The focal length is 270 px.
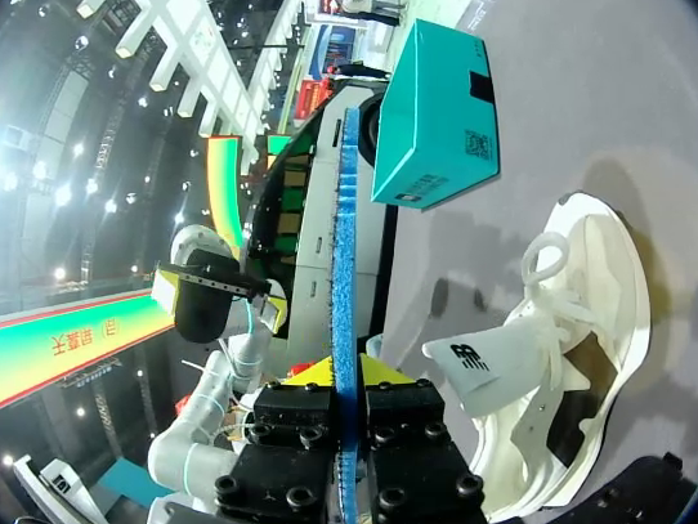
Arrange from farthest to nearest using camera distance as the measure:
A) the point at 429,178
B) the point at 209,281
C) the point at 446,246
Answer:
the point at 446,246 > the point at 429,178 > the point at 209,281

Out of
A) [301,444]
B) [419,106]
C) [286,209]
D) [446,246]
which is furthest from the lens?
[286,209]

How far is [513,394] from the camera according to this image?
120 mm

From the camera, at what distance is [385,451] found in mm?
62

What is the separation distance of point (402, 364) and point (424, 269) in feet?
0.90

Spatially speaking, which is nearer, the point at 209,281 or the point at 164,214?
the point at 209,281

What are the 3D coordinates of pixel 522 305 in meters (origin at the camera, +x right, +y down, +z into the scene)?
(0.121, 0.031, 0.162)

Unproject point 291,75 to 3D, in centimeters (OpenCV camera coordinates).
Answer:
(-149.1, -484.1, 578.7)

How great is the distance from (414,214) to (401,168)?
15.02 inches

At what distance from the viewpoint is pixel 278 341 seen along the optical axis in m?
2.63

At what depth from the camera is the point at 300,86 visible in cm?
564.0

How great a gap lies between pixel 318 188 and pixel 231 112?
5226 millimetres

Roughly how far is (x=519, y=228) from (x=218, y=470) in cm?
60.4

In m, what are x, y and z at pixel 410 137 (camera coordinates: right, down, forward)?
(0.171, -0.349, 0.696)

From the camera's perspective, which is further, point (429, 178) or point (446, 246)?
point (446, 246)

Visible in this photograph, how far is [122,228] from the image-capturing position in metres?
4.03

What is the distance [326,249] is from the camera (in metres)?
2.62

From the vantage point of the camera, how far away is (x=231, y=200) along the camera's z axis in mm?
5598

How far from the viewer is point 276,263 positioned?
2.64 meters

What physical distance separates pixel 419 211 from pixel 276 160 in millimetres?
2257

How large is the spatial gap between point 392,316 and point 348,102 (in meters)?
2.61

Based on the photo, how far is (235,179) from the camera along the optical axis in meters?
5.57
